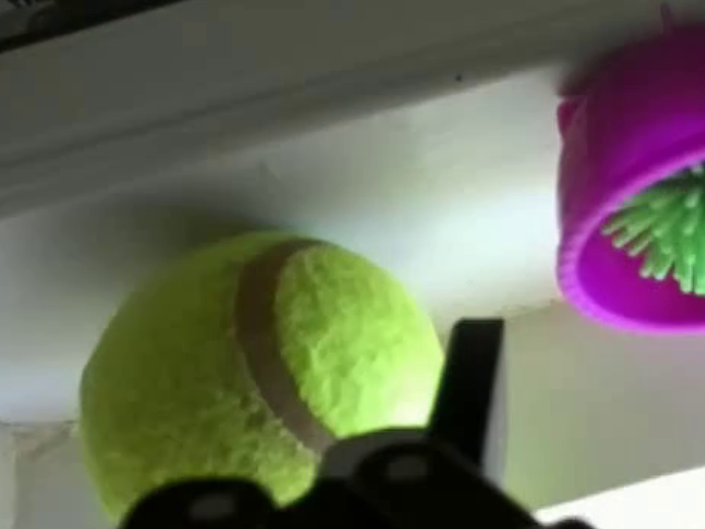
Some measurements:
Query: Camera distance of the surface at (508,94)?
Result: The surface at (508,94) sits about 193 mm away.
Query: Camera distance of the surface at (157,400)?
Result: The surface at (157,400) sits about 193 mm away.
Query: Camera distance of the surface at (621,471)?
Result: The surface at (621,471) sits about 233 mm away.
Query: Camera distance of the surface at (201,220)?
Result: The surface at (201,220) sits about 221 mm away.
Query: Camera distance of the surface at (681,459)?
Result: The surface at (681,459) sits about 230 mm away.
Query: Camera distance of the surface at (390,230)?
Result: The surface at (390,230) sits about 227 mm away.
